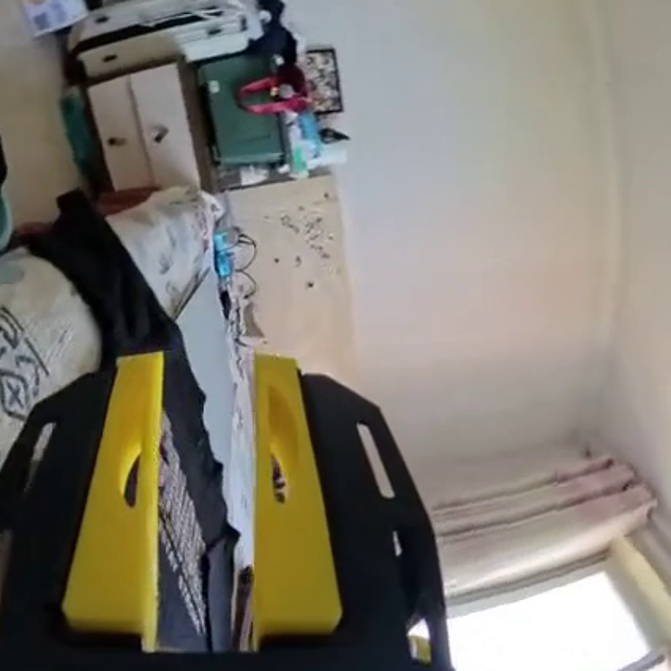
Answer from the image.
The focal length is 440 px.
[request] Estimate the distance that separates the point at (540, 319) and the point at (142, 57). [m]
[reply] Approximately 2.58 meters
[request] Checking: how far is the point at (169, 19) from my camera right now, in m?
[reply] Approximately 1.35 meters
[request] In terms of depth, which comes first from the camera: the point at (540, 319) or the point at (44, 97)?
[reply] The point at (44, 97)
